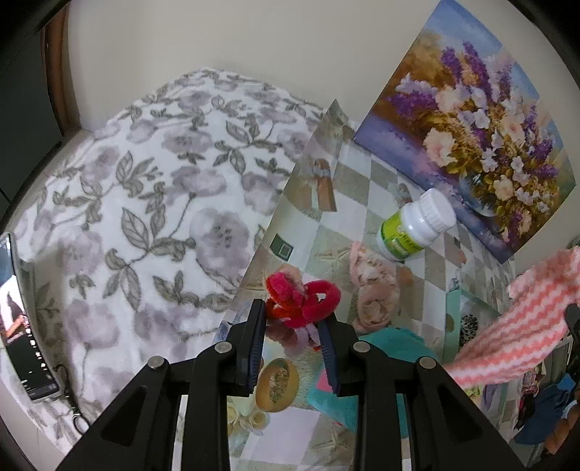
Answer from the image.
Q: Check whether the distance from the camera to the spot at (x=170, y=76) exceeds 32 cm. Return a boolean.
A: true
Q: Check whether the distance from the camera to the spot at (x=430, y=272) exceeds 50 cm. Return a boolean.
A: false
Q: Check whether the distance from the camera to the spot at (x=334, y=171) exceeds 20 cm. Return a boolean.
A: true
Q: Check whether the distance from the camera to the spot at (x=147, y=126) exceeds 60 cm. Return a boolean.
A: false
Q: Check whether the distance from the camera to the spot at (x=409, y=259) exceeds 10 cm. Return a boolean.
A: true
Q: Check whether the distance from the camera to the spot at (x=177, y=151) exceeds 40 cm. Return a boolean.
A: false
